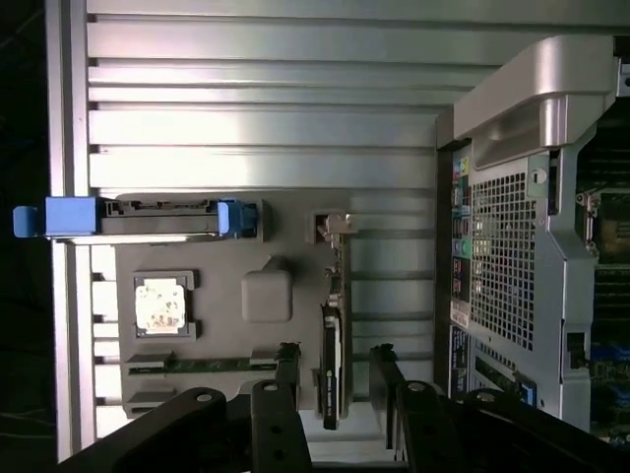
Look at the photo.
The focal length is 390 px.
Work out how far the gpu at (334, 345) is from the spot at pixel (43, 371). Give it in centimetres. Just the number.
129.2
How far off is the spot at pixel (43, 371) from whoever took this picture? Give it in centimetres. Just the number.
119.8
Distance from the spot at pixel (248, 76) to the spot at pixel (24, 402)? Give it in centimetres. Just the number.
137.4
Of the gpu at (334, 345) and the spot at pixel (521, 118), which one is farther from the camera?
gpu at (334, 345)
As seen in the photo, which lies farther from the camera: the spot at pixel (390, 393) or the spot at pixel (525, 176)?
spot at pixel (525, 176)
